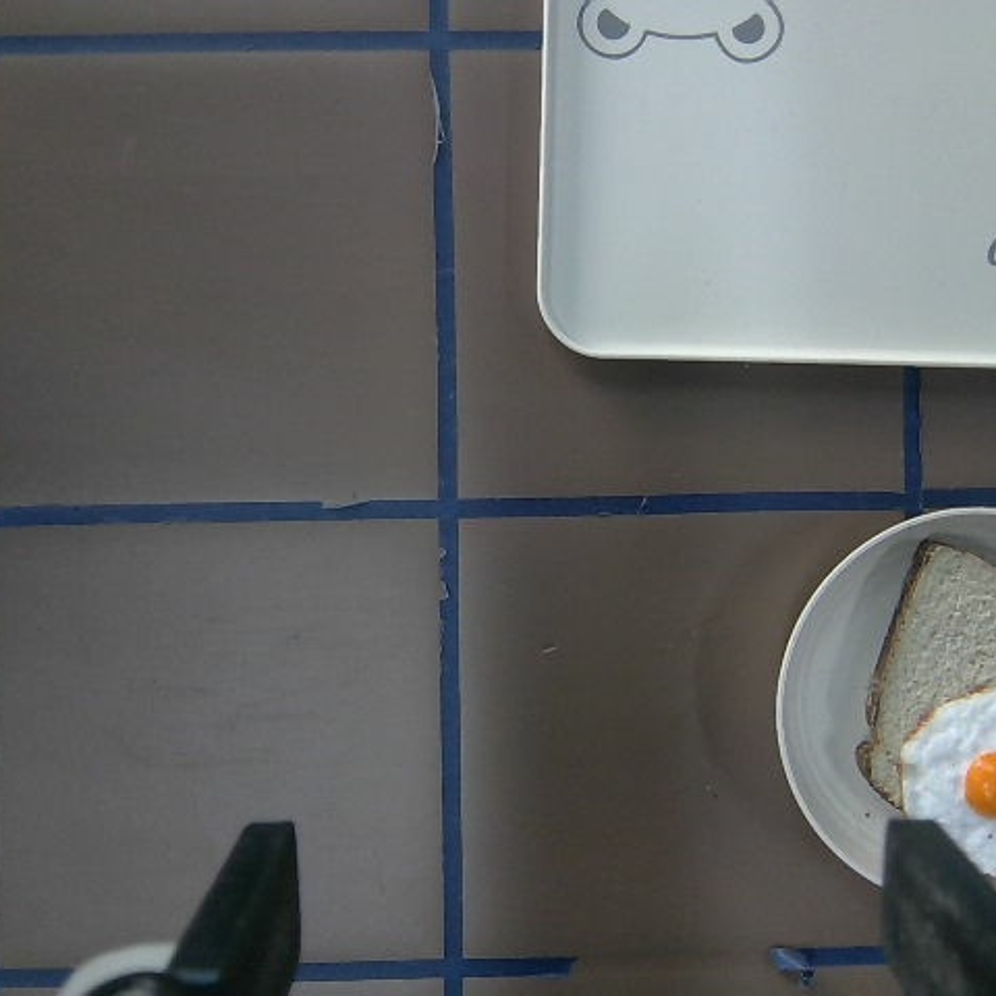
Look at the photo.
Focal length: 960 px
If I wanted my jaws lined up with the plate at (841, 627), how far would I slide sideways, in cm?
right by 15.8
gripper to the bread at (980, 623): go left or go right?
right
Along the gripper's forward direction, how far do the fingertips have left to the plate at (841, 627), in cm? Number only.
32.7
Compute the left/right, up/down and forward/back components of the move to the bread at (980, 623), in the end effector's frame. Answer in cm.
right by 22.2; down by 3.7; forward by 31.3
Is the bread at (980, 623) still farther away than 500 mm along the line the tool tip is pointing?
no
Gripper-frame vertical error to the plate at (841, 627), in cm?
down by 4.2
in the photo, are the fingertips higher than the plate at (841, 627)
no
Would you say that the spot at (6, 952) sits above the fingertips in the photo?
no
